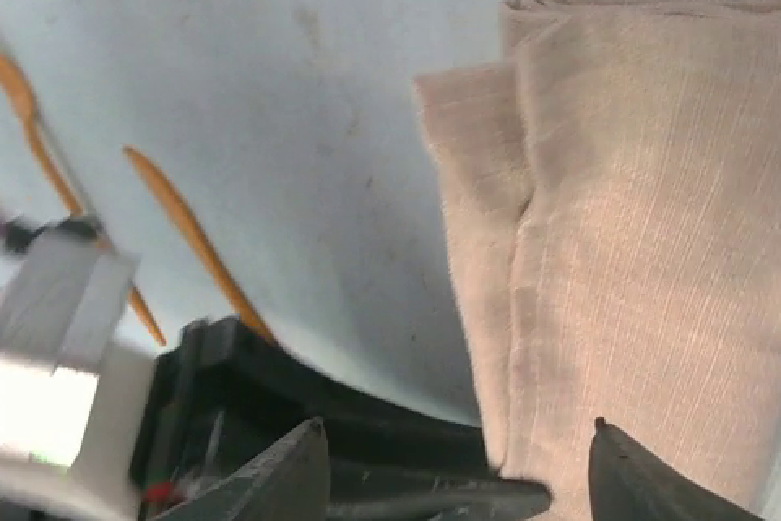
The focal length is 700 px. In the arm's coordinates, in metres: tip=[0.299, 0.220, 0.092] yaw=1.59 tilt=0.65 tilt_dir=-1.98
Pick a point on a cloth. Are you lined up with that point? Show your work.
Cloth: pixel (648, 150)
Where the gripper would land if it went straight down: (582, 310)
Error right in the picture ≈ 0.010 m
Error up in the picture ≈ 0.045 m
Picture right, in the arm's axes = (cos(yaw), sin(yaw)) = (cos(1.59), sin(1.59)) = (-0.019, 1.000)
Picture up, in the arm's axes = (-sin(yaw), cos(yaw)) = (-1.000, -0.019)
Move = error right × picture right + error up × picture up = 0.010 × (-0.019, 1.000) + 0.045 × (-1.000, -0.019) = (-0.045, 0.009) m
New position = tip + move = (0.299, 0.220) + (-0.045, 0.009) = (0.254, 0.229) m
Distance to move = √((-0.045)² + 0.009²) = 0.046 m
Lined up (within 0.02 m)? 0.046 ≥ 0.02, so no
